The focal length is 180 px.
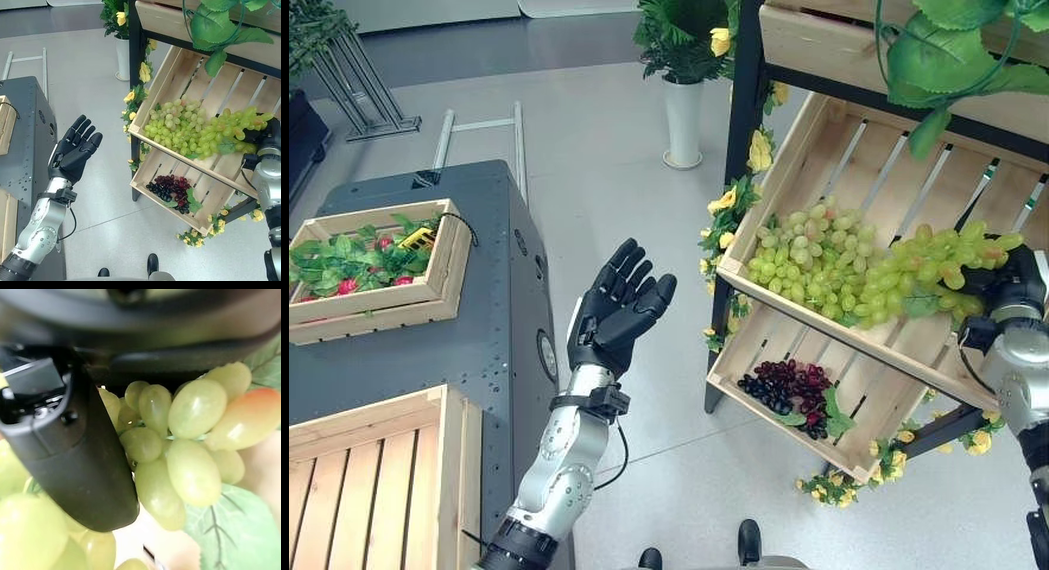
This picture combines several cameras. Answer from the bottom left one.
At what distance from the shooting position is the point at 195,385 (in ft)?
0.27

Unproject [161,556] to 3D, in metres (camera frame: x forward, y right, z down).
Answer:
(0.143, 0.017, 0.104)

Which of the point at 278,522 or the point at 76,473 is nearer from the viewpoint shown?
the point at 76,473

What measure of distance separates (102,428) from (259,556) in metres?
0.10

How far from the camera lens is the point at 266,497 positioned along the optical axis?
0.337 feet

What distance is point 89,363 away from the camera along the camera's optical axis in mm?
61

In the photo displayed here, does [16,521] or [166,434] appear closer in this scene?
[16,521]

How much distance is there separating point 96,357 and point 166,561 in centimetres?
15.7

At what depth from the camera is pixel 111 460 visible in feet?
0.22

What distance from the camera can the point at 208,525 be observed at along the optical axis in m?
0.10

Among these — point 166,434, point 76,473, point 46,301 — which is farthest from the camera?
point 166,434

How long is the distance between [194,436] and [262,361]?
68 millimetres

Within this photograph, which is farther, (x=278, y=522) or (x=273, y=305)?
(x=278, y=522)

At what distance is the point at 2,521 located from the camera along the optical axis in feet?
0.18

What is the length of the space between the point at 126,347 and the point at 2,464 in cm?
7.0

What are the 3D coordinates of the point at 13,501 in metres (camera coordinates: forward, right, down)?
(0.061, -0.049, 0.027)

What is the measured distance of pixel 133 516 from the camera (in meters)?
0.09

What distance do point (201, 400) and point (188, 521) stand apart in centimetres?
7.0

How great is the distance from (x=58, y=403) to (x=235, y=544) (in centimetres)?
11.4

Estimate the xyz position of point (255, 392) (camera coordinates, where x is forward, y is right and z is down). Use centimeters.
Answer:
(8.2, 4.9, -1.6)

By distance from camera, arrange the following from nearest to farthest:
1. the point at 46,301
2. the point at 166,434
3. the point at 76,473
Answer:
the point at 46,301 < the point at 76,473 < the point at 166,434

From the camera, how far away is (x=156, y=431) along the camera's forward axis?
8.8 centimetres

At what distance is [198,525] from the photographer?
105 millimetres
